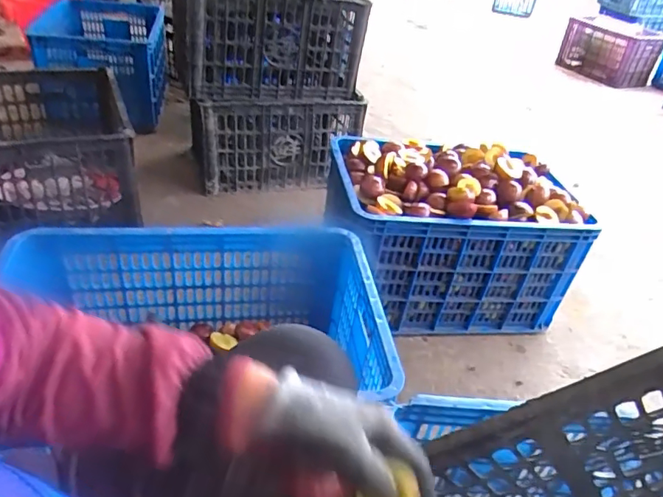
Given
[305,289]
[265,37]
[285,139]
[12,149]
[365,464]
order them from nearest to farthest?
[365,464] < [305,289] < [12,149] < [265,37] < [285,139]

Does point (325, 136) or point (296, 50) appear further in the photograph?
point (325, 136)

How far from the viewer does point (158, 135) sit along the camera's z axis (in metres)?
1.682

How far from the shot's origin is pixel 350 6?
132.2cm

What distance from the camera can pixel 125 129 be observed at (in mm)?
1187

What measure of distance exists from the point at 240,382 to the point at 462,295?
2.572ft

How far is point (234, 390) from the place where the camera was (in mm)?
359

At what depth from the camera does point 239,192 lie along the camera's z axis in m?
1.564

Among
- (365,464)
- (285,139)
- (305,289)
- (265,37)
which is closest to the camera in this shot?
(365,464)

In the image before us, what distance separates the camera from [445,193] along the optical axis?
40.99 inches

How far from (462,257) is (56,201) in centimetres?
92.7

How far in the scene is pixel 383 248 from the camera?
1.028 metres

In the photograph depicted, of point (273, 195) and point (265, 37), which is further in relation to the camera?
point (273, 195)

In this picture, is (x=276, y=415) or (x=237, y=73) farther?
(x=237, y=73)

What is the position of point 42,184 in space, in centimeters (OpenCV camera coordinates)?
(-63.9, -14.2, 119.3)

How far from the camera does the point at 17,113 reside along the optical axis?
1.459 metres

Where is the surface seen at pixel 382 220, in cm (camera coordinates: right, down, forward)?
(9.4, -5.1, 95.8)

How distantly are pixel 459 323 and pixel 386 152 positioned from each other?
1.313 ft

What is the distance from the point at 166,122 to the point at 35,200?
0.538 metres

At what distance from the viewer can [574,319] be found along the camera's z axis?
1.392m

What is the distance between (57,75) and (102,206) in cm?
48.8

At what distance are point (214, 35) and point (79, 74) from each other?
47.6 cm

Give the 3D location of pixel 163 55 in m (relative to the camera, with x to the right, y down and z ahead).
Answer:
(-0.513, -0.591, 1.631)
